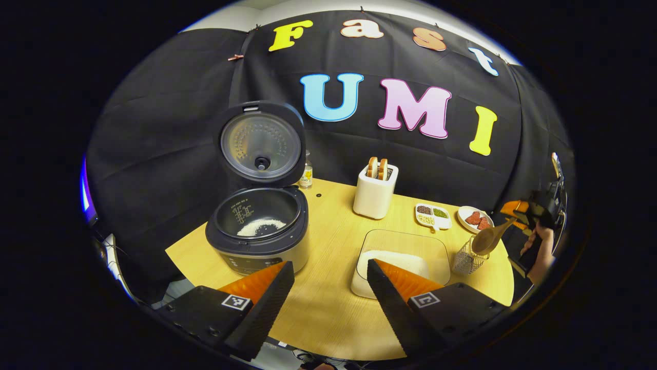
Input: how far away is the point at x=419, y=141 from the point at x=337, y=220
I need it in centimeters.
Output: About 52.5 cm
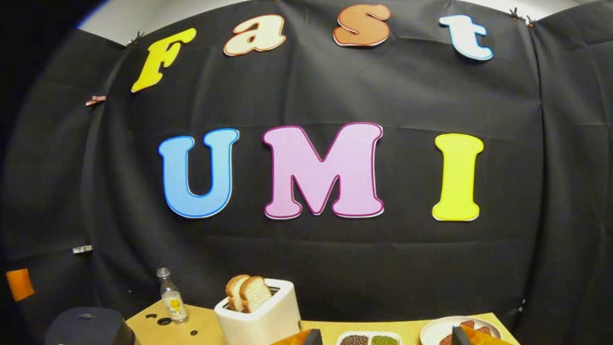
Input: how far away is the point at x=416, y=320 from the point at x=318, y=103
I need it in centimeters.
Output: About 86.2 cm
